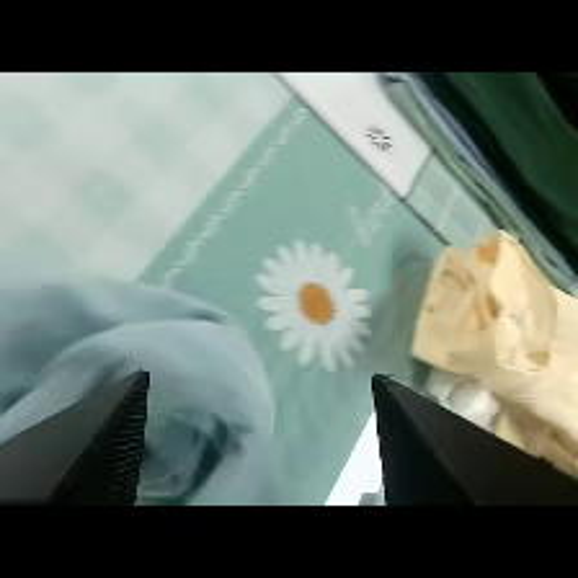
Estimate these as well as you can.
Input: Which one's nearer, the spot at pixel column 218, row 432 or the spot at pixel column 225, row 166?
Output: the spot at pixel column 218, row 432
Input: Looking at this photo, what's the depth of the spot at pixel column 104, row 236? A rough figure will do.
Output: approximately 0.45 m
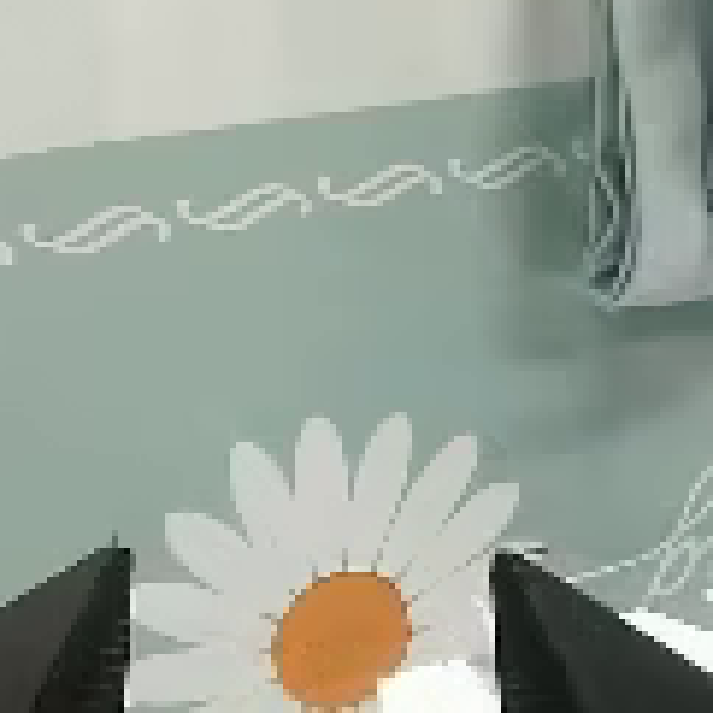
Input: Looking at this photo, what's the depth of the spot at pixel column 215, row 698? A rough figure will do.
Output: approximately 0.34 m
